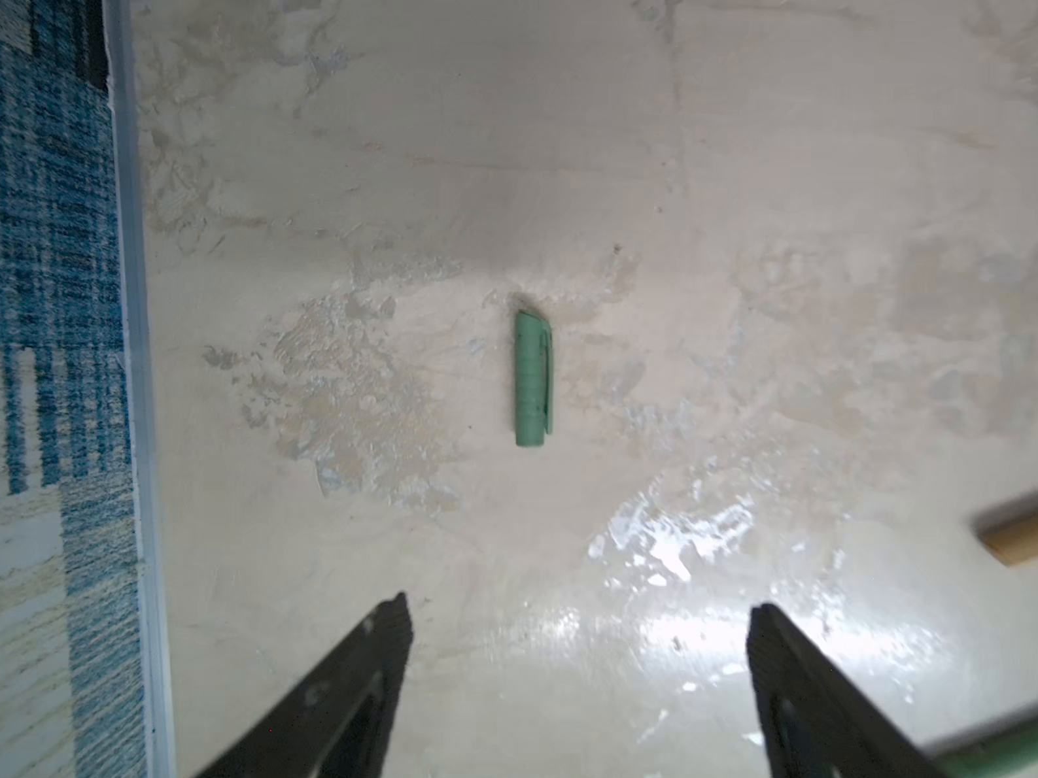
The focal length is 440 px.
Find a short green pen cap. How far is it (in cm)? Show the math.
Pixel: (534, 376)
Edges: (533, 310), (534, 446)
Apparent size = sqrt((534 - 533)^2 + (446 - 310)^2) = 136 px
Actual size ≈ 5.8 cm
Distance = focal length * actual size / apparent size = 440 * 5.8 / 136 = 18.8 cm
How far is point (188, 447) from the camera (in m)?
0.223
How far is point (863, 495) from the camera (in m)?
0.204
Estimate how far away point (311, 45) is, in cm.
20.4
